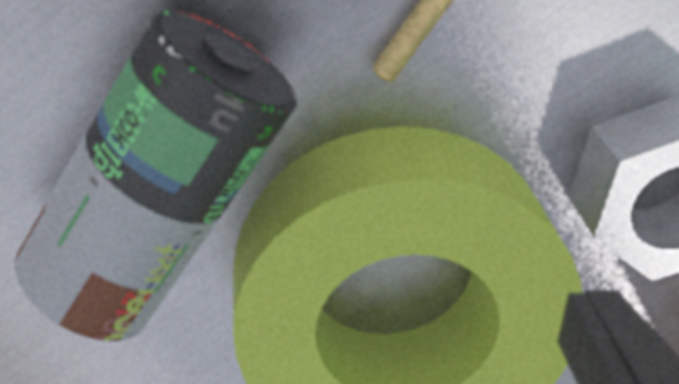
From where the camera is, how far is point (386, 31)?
0.148 m

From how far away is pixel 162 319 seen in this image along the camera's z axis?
173 millimetres

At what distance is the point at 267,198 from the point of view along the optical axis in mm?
156

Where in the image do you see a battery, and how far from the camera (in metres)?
(153, 176), 0.127 metres

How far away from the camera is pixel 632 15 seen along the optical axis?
151 mm
